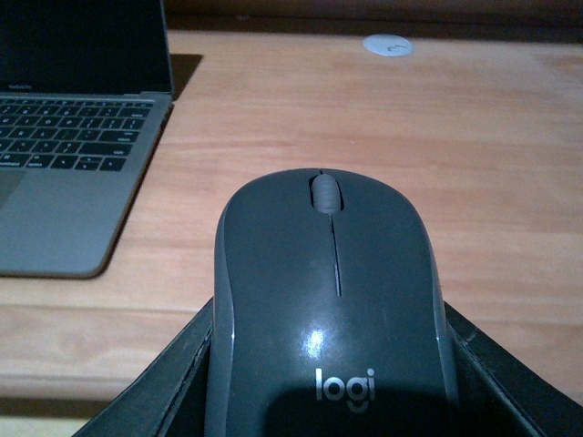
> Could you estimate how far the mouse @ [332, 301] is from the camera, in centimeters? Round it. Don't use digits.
Eight centimetres
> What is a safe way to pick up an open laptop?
Close it, then lift by its base.
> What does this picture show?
A dark mouse with a scroll wheel is seen close up in front of a wooden table, with an open laptop on the left and a small round light-coloured item near the far edge.
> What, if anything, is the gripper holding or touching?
The gripper appears to be holding a dark computer mouse.
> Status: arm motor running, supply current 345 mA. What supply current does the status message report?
345 mA
